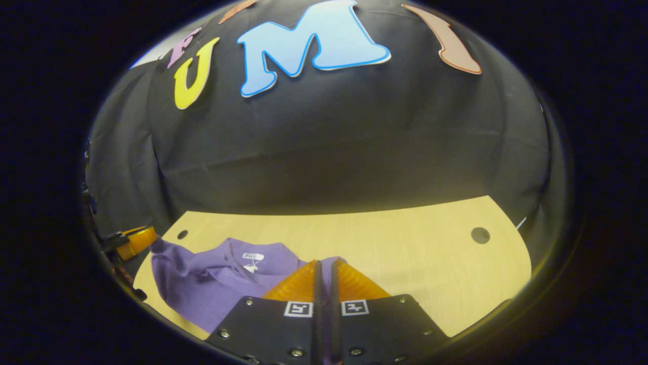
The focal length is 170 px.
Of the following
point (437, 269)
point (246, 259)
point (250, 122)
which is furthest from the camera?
point (250, 122)

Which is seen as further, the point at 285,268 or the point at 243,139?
the point at 243,139

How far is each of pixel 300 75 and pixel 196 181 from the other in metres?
0.556

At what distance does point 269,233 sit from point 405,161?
36.0 centimetres

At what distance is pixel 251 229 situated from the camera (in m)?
0.380

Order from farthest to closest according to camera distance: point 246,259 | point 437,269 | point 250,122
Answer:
point 250,122, point 246,259, point 437,269

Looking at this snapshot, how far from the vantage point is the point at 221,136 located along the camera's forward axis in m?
0.369

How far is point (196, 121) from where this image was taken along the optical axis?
0.360m

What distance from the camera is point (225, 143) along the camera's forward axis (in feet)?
1.244

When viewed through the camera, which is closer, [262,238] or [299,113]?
[299,113]

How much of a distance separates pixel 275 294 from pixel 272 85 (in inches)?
15.51

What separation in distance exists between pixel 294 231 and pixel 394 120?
34.4 cm

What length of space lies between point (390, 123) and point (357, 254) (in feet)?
0.947

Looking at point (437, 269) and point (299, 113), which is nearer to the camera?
point (437, 269)

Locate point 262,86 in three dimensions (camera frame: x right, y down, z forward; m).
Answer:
(-0.141, -0.257, 0.282)

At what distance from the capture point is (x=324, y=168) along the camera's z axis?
1.171ft

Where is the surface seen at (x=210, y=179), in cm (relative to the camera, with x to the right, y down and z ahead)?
(-39.1, -3.0, 45.7)

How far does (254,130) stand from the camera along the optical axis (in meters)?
0.343

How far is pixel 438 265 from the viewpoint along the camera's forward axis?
7.80 inches

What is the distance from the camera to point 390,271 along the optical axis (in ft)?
0.727

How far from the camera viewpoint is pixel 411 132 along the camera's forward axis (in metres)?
0.275

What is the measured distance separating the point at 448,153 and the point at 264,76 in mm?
457

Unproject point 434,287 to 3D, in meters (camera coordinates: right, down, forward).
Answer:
(0.172, 0.180, 0.163)
